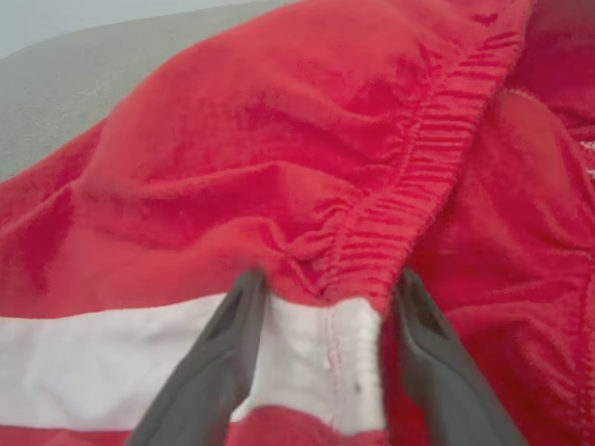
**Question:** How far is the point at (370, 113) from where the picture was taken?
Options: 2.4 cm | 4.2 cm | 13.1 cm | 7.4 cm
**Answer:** 13.1 cm

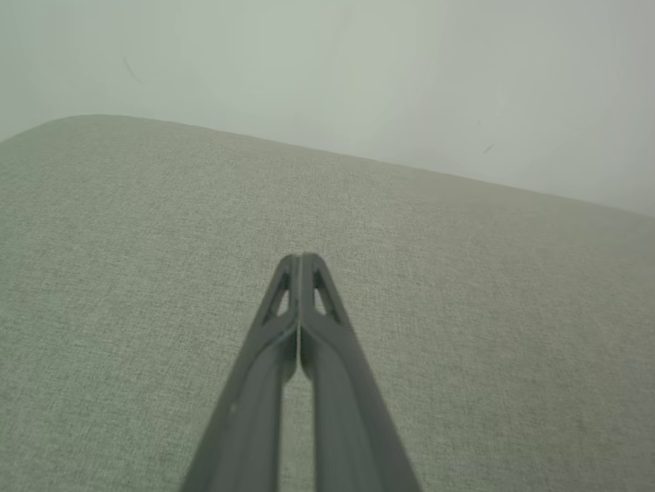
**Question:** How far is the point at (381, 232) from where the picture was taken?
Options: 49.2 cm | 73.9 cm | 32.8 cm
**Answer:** 32.8 cm

